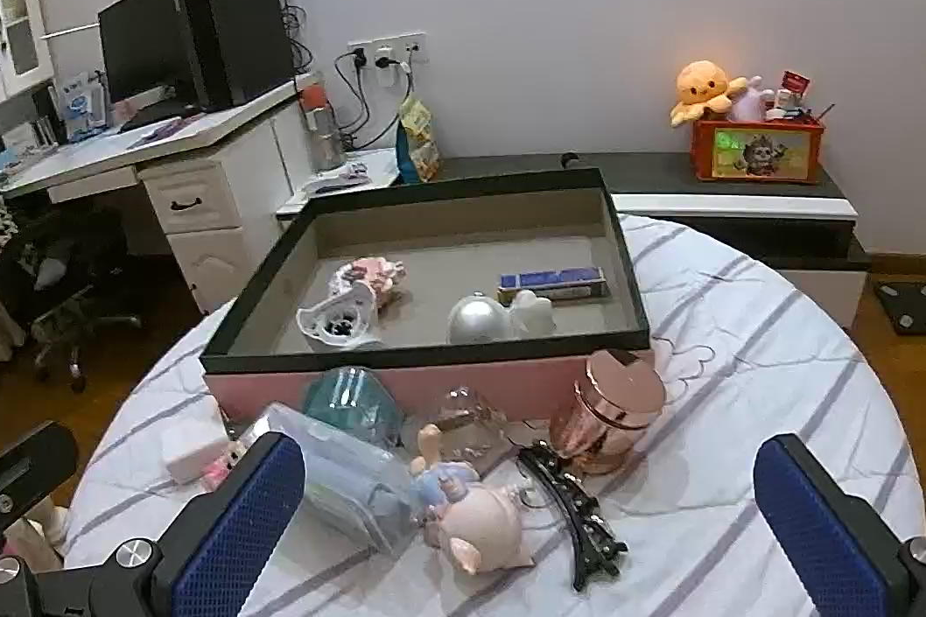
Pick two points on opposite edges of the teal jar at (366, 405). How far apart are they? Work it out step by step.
True size ≈ 5.6 cm
Endpoints: (313, 381), (403, 423)
Apparent size = sqrt((403 - 313)^2 + (423 - 381)^2) = 99 px
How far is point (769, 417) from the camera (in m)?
0.29
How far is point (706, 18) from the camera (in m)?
1.24
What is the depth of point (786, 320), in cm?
35.3
